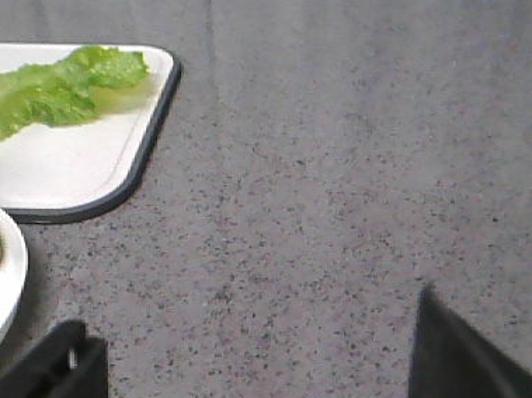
Taken left-right from the claw, the lettuce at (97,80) is located 112 mm to the left.
